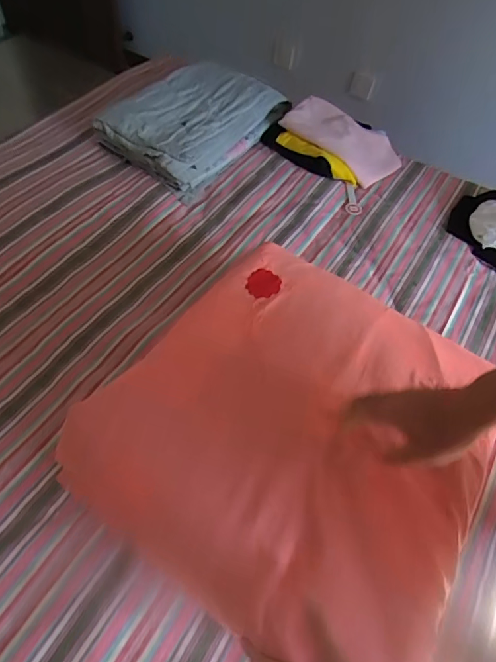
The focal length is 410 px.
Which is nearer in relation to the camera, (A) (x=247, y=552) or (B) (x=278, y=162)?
(A) (x=247, y=552)

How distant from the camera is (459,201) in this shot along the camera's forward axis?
3.510 ft

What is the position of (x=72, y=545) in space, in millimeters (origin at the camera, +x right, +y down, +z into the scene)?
(-250, 305, 586)

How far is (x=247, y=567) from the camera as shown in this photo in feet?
1.398

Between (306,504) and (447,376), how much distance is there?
11.89 inches

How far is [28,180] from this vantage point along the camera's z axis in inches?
40.15

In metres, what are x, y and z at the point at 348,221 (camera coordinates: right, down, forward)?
(0.248, -0.270, 1.027)

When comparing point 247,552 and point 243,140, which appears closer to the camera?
point 247,552

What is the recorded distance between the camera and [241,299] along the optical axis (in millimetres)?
662

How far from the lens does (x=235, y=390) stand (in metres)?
0.546

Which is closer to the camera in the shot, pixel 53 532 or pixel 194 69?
pixel 53 532

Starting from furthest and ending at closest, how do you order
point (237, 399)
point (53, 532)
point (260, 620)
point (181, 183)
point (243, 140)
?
point (243, 140) → point (181, 183) → point (53, 532) → point (237, 399) → point (260, 620)

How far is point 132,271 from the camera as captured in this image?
920mm

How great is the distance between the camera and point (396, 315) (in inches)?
28.17

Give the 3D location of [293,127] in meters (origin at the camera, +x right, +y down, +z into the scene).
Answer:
(0.121, -0.544, 1.115)

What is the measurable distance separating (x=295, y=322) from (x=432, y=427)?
0.272 meters

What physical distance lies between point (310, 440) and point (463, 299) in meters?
0.591

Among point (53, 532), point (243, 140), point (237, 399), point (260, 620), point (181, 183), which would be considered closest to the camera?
point (260, 620)

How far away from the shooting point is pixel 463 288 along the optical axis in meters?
0.919

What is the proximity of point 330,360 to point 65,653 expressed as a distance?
521 millimetres

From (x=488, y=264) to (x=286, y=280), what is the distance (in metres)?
0.549

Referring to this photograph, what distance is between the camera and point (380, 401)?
1.555 ft

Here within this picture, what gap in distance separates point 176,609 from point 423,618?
32.9 cm
